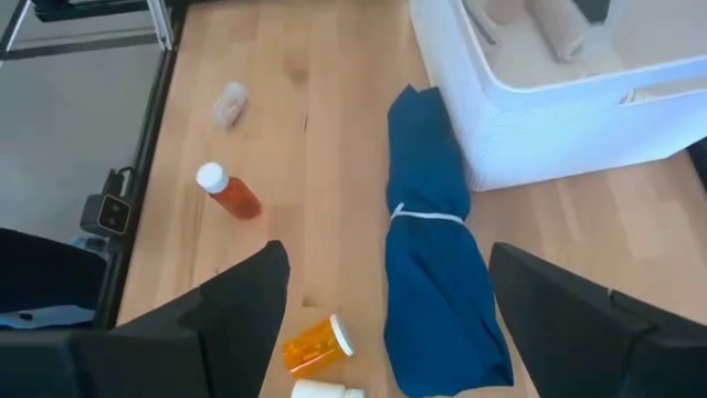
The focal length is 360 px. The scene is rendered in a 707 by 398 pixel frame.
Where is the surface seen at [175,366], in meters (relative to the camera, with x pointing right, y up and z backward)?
(-0.024, -0.023, -0.048)

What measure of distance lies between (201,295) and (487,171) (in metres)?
0.345

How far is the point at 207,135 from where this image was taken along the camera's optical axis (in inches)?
20.73

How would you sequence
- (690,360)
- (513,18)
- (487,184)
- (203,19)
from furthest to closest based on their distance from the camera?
(203,19), (513,18), (487,184), (690,360)

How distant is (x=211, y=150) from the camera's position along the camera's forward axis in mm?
514

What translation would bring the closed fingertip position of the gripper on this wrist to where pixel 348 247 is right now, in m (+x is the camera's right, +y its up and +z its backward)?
(-0.016, -0.043, -0.323)

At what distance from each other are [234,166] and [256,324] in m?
0.449

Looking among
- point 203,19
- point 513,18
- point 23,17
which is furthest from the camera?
point 23,17

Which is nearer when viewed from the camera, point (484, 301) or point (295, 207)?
point (484, 301)

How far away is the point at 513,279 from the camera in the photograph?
3.53 inches

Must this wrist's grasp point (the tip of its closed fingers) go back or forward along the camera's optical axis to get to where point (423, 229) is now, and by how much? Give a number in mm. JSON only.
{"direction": "forward", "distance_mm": 248}

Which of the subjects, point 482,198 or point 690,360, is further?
point 482,198

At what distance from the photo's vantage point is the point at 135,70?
68.65 inches

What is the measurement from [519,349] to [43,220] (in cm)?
192.4

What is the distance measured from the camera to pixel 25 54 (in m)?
1.879

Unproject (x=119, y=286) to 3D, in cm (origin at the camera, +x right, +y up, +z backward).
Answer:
(-29.6, -11.5, -44.7)

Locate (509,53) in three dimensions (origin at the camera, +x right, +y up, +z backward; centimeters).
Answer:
(22.5, 20.4, -50.8)

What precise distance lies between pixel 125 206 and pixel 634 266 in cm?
61.9

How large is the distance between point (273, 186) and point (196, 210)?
109mm

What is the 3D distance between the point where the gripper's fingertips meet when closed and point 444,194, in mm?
262

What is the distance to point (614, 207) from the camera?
41.3 cm

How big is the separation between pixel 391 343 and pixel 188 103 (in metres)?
0.462

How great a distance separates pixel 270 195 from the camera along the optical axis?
473 mm

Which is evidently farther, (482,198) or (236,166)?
(236,166)

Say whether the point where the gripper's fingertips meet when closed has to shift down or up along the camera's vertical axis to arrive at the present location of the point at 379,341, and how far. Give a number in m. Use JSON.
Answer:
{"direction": "down", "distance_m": 0.138}

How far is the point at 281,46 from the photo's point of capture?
578 millimetres

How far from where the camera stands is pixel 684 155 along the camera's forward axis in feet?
1.397
